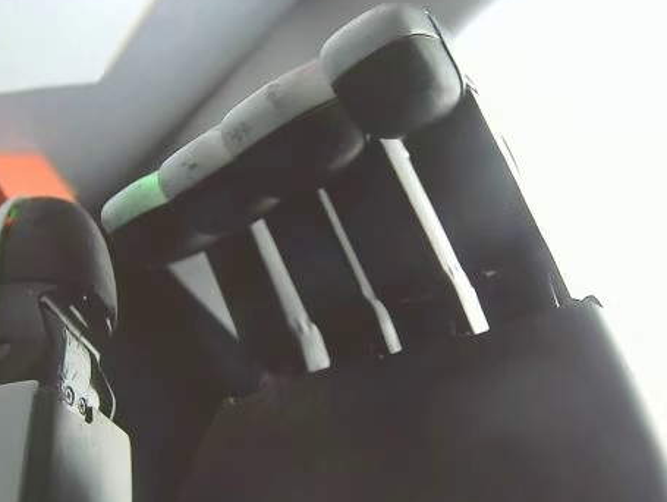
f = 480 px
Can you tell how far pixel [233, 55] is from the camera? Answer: 40.8 cm
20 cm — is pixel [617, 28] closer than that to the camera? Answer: no
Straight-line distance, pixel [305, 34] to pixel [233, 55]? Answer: 6.2 cm
